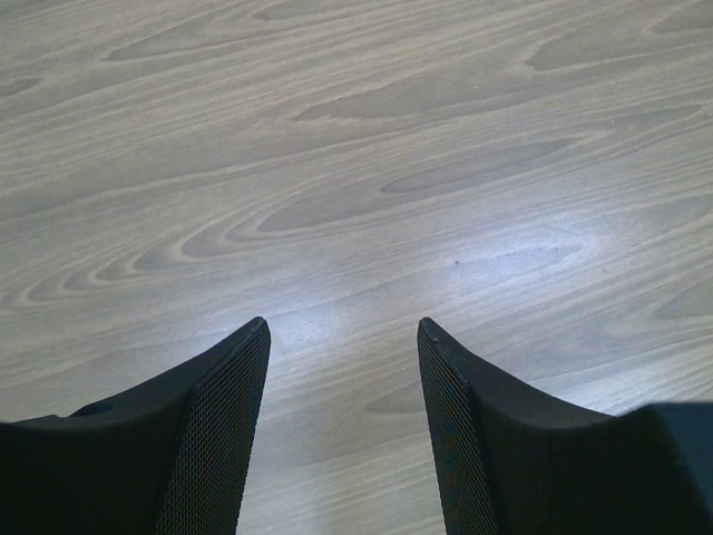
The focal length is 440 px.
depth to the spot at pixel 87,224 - 0.317 m
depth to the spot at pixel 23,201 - 0.319 m
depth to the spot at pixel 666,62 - 0.344 m
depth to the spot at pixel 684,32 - 0.349 m
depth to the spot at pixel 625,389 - 0.304 m
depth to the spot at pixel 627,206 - 0.325 m
